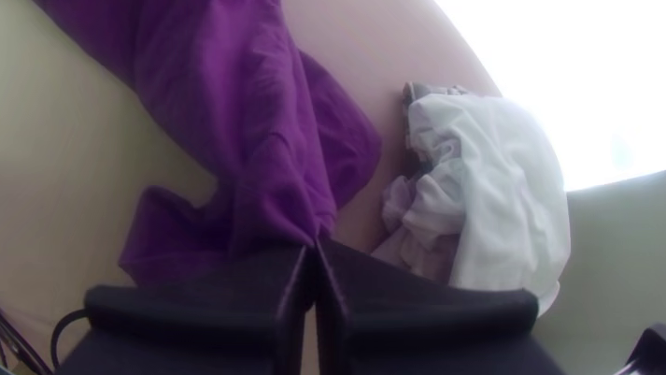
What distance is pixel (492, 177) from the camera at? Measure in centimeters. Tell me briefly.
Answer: From the lens, pixel (492, 177) is about 28.2 centimeters away.
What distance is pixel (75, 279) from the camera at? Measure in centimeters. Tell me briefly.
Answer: From the lens, pixel (75, 279) is about 20.6 centimeters away.
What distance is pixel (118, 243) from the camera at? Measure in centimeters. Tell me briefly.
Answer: From the lens, pixel (118, 243) is about 23.2 centimeters away.
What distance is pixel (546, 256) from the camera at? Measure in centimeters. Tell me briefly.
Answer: From the lens, pixel (546, 256) is about 31.0 centimeters away.
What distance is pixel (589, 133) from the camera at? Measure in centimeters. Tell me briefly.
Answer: From the lens, pixel (589, 133) is about 61.1 centimeters away.
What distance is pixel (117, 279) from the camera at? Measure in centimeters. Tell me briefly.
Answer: From the lens, pixel (117, 279) is about 22.6 centimeters away.
